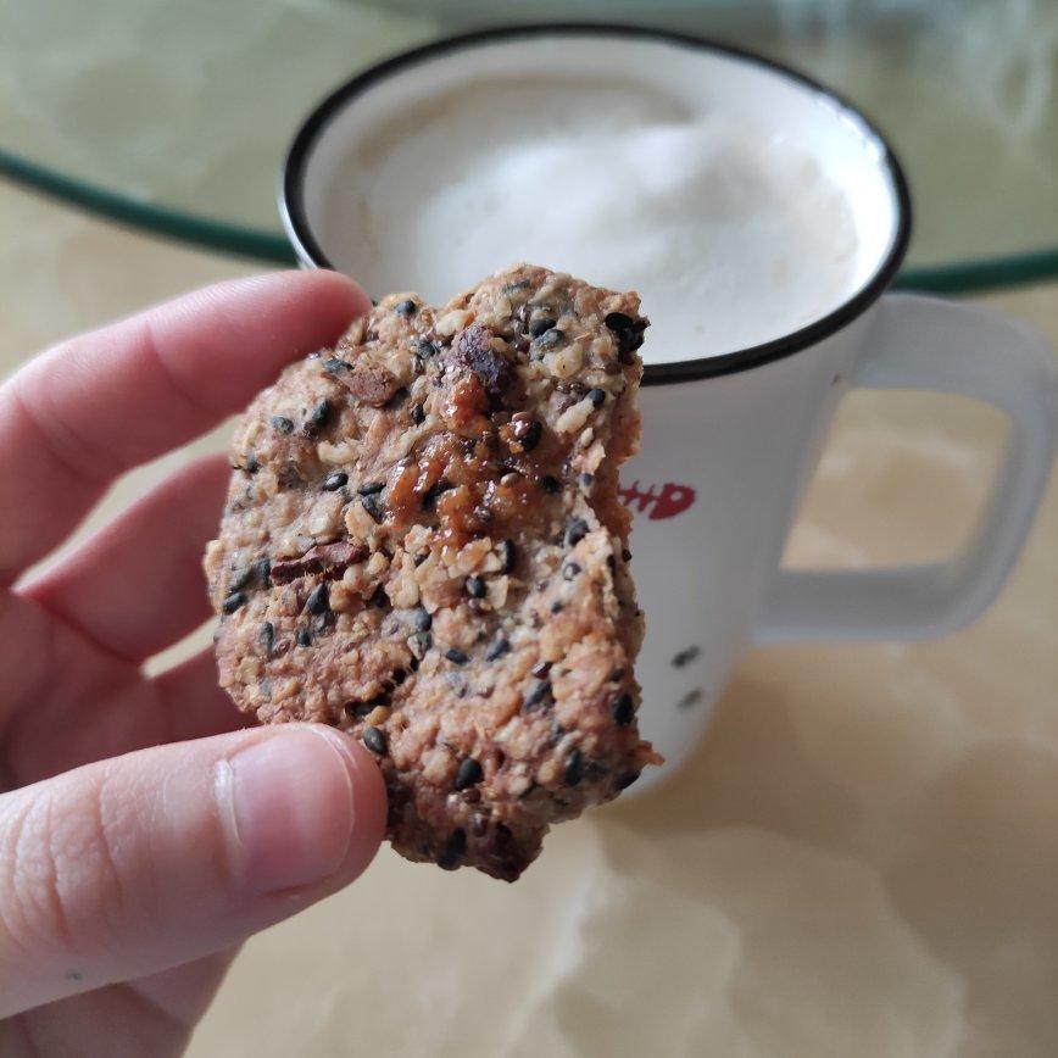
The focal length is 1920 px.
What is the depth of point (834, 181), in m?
0.25
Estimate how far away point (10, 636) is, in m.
0.28
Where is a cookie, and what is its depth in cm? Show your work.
Location: (449, 558)
Opposite edges: (449, 305), (449, 866)
Size in the image = 866 - 305 = 561 px
Real size ≈ 5.8 cm
Depth = focal length × real size / size in the image = 1920 × 5.8 / 561 = 19.9 cm
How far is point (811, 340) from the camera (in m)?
0.22
